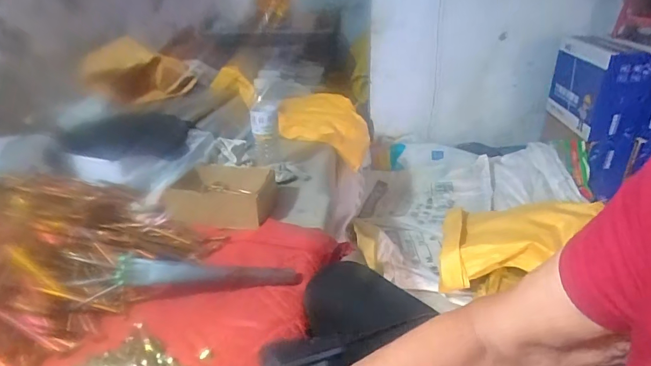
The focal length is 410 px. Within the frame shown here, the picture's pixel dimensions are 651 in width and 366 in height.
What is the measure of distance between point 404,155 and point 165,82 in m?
1.09

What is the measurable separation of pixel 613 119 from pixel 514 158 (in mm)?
354

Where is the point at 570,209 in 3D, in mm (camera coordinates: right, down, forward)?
(680, 72, 1123)

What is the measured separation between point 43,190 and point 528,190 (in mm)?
1535

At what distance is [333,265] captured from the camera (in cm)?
53.7

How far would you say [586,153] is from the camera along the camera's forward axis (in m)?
1.52

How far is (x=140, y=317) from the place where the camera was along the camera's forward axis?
0.53 m

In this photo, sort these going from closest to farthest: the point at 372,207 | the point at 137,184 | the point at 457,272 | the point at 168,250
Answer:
the point at 168,250
the point at 137,184
the point at 457,272
the point at 372,207

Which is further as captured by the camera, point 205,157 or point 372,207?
point 372,207

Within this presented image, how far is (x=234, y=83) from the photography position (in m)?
1.23

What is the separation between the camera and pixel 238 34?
7.936 feet

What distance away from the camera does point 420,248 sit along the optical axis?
138.6 centimetres

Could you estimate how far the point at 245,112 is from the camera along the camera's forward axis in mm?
1200

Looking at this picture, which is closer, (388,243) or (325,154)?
(325,154)

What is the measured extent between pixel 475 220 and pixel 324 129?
0.55 meters

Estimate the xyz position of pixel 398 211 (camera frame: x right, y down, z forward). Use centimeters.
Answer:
(29.5, 11.4, 164.2)

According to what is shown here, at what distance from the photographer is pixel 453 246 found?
3.798 feet

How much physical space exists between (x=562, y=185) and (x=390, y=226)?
0.66 metres

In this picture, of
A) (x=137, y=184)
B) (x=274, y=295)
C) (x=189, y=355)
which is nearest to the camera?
(x=189, y=355)

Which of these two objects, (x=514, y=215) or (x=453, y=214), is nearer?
(x=514, y=215)

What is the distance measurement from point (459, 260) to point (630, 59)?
95.8 cm

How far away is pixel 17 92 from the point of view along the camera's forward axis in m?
1.14

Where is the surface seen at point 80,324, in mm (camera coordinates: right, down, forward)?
(-312, 181, 516)
